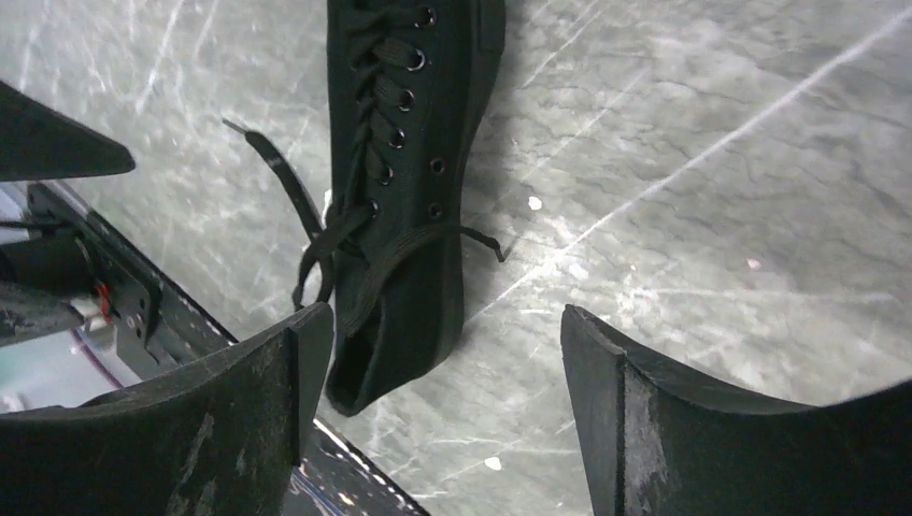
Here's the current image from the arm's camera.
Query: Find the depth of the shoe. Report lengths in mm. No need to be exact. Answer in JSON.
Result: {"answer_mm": 195}
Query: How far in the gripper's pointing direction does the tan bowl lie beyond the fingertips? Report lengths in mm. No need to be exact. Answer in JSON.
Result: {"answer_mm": null}
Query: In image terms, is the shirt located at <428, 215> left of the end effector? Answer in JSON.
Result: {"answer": null}
